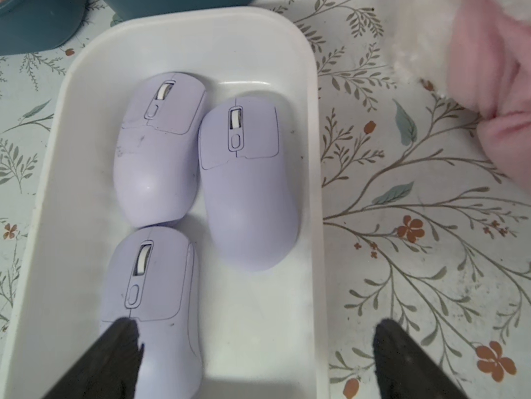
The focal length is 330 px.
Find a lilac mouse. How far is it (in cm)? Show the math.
Pixel: (156, 148)
Endpoints: (150, 225), (167, 73)
Span in the image = sqrt((167 - 150)^2 + (225 - 73)^2) = 153 px
Real span ≈ 10.6 cm
Distance from the camera = focal length * real span / span in the image = 330 * 10.6 / 153 = 22.9 cm
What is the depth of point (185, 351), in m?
0.191
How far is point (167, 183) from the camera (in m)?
0.222
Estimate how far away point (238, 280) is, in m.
0.223
